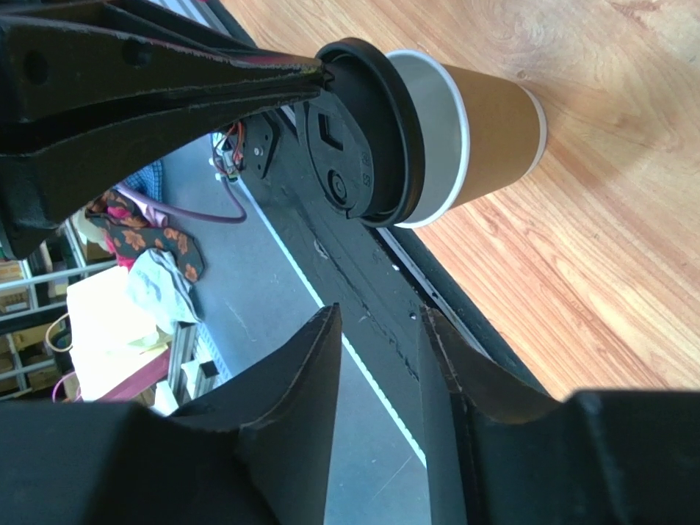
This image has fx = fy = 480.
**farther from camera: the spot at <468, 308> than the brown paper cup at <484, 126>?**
Yes.

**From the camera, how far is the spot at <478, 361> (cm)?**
Roughly 9.6 cm.

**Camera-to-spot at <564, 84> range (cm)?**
Roughly 25.7 cm.

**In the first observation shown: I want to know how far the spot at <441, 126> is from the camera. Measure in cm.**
Roughly 20.2 cm.

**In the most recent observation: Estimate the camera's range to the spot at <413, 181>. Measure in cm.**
Roughly 20.1 cm.

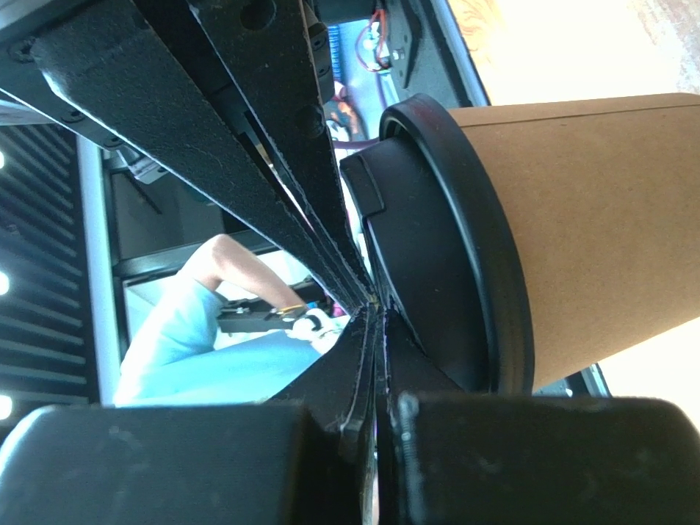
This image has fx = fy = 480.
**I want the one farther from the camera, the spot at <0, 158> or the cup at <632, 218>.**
The spot at <0, 158>.

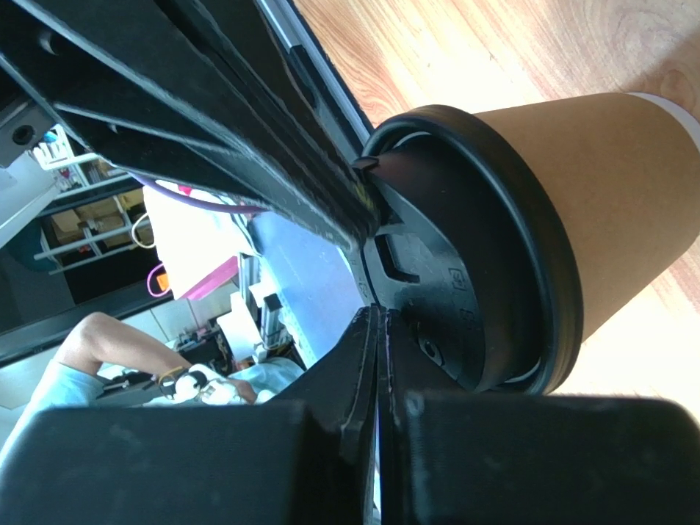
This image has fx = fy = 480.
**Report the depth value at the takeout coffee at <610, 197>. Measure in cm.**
Roughly 11.1 cm.

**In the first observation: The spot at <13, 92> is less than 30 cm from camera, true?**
Yes.

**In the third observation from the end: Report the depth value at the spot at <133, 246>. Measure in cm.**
Roughly 88.4 cm.

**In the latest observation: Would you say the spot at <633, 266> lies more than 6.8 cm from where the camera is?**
Yes.

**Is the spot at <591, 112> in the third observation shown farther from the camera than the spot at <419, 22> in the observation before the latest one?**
No.

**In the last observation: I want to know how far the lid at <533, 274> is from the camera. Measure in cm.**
Roughly 10.3 cm.

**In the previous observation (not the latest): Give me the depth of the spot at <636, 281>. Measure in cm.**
Roughly 10.2 cm.

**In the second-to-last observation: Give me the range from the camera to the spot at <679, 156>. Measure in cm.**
Roughly 10.5 cm.

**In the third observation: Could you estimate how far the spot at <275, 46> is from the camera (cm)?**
Roughly 10.2 cm.

